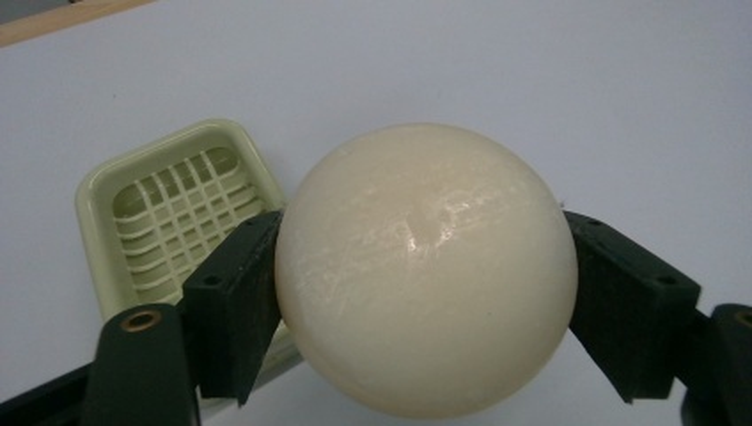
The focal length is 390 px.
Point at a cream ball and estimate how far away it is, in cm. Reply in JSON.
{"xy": [426, 267], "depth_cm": 6.9}
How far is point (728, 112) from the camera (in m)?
0.238
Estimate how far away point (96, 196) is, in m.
0.181
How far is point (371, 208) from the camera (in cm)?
7.4
